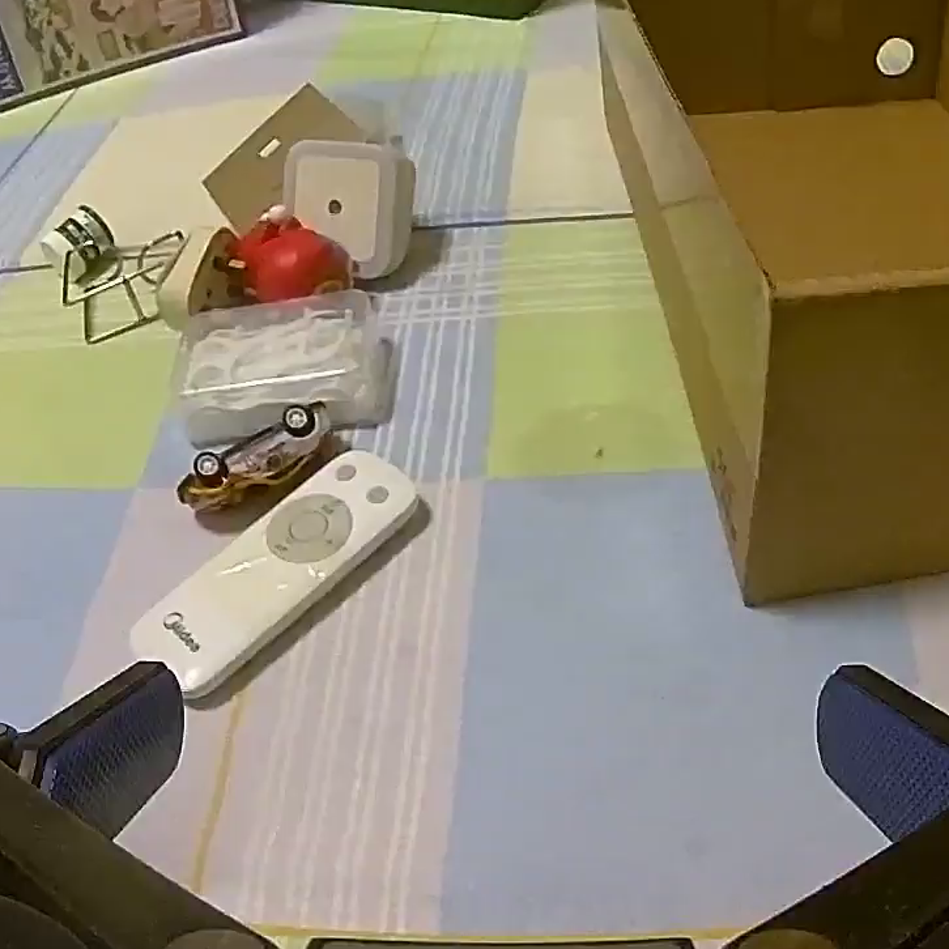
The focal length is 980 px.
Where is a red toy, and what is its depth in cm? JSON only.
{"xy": [280, 263], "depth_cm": 41.7}
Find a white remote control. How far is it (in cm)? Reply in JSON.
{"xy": [208, 629], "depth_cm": 31.3}
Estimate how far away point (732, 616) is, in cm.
31.2
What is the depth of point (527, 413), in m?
0.390
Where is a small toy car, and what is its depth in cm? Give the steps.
Position in the image: (273, 458)
Edges: (182, 501), (327, 426)
Size in pixels = √((327 − 182)² + (501 − 426)²) = 163 px
True size ≈ 6.2 cm
Distance from the camera = focal length × true size / size in pixels = 980 × 6.2 / 163 = 37.3 cm
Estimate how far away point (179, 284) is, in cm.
42.2
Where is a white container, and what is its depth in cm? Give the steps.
Position in the image: (251, 364)
Edges: (180, 381), (387, 354)
Size in pixels = √((387 − 180)² + (381 − 354)²) = 209 px
True size ≈ 8.9 cm
Distance from the camera = focal length × true size / size in pixels = 980 × 8.9 / 209 = 41.7 cm
